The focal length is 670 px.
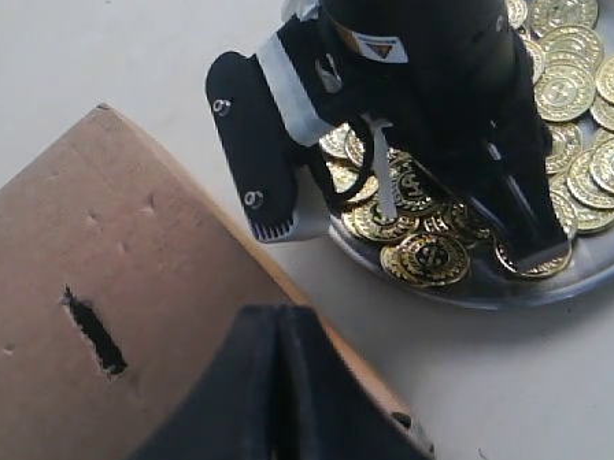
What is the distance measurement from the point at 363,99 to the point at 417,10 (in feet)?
0.167

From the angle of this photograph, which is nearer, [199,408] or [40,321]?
[199,408]

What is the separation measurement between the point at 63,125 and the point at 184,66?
9.4 centimetres

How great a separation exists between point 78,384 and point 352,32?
16.4cm

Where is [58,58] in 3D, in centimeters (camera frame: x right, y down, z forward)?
(-18.4, -12.7, 48.4)

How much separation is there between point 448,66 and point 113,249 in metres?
0.150

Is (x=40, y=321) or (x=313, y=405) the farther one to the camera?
(x=40, y=321)

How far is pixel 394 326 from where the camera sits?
13.55 inches

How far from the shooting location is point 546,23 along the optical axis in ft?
1.245

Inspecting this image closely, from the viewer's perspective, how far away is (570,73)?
1.196ft

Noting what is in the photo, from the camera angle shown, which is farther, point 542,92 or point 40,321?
point 542,92

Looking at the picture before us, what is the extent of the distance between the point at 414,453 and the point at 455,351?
0.869ft

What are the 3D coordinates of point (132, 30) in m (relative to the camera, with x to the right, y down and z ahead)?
(-0.127, -0.144, 0.475)

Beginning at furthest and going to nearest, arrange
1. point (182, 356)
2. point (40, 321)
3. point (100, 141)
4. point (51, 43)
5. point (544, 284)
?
1. point (51, 43)
2. point (544, 284)
3. point (100, 141)
4. point (40, 321)
5. point (182, 356)

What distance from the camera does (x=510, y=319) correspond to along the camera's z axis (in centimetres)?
33.1

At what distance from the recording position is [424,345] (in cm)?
33.7

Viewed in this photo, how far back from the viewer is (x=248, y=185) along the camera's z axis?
0.263 metres

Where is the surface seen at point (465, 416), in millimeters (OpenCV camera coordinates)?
(72, 84, 321)

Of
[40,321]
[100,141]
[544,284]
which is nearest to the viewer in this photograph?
[40,321]

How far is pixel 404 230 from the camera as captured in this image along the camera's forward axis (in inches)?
13.85

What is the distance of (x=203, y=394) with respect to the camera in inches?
3.41

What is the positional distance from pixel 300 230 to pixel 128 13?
30.2 cm

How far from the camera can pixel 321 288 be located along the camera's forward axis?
362 millimetres
